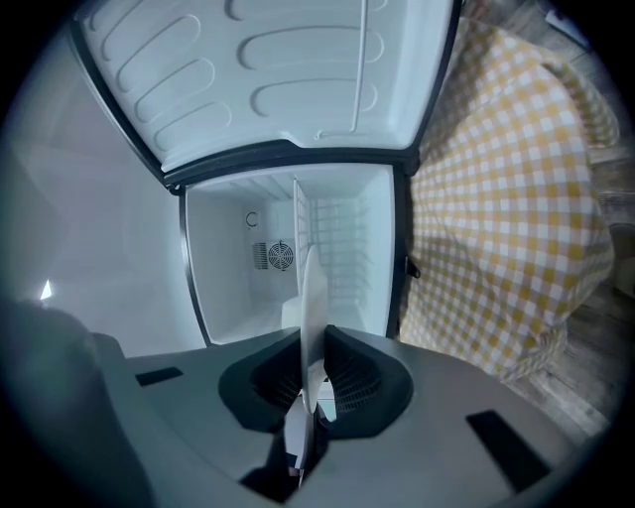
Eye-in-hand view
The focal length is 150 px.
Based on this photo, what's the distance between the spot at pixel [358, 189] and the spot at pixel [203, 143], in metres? The distance separating the spot at pixel [358, 189] and the spot at pixel [203, 143] is roughly 0.325 metres.
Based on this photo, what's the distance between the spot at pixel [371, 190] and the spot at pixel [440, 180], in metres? The distance separating the spot at pixel [371, 190] and the spot at pixel [440, 180] is roughly 0.162 metres.
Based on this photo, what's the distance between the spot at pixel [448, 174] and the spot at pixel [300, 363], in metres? The distance separating the spot at pixel [448, 174] and the spot at pixel [300, 363] is roughly 0.264 metres.
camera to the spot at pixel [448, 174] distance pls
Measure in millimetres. The range from the camera to the spot at pixel [448, 174] is 147 millimetres.
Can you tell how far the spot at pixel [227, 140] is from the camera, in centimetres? The depth of the spot at pixel [227, 140] is 16.1 centimetres.
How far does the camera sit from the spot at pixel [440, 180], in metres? In camera coordinates, the spot at pixel [440, 180] has a depth of 0.166 metres.
